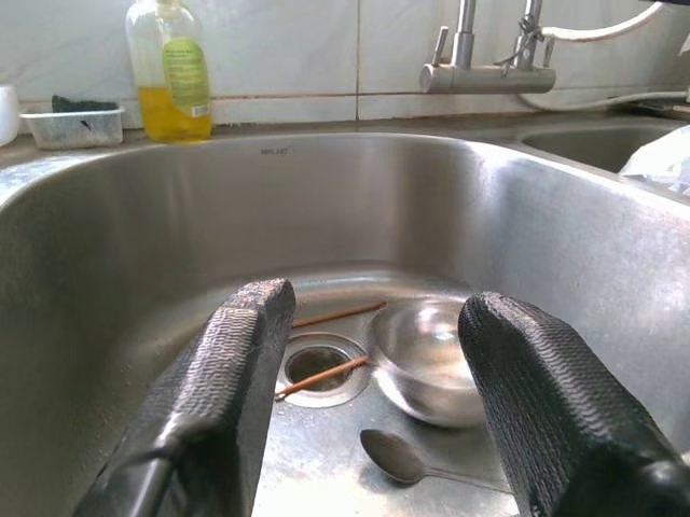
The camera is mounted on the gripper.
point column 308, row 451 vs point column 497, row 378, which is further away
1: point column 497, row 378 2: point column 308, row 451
2
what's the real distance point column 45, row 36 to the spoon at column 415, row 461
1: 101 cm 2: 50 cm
2
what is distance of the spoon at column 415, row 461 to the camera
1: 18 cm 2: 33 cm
2
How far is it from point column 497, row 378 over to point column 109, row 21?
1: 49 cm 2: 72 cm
1
